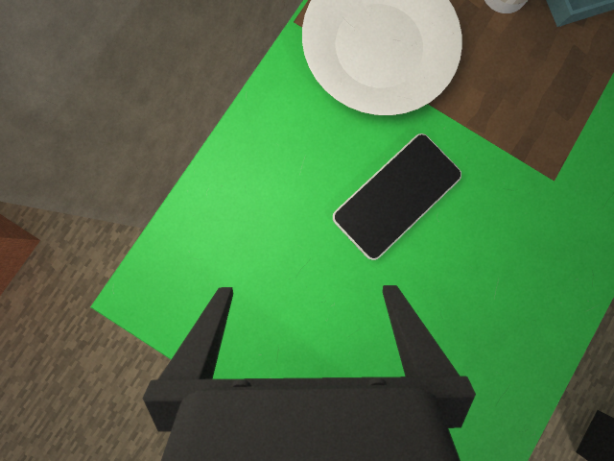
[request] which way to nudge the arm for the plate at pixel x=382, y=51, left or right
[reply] Right.
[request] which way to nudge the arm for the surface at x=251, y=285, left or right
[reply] Left.
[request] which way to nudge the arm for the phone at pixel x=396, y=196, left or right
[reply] Right.
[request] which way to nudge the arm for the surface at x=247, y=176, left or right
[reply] Left.
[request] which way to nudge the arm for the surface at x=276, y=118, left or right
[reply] Left.
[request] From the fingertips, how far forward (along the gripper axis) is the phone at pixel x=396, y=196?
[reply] 249 millimeters.
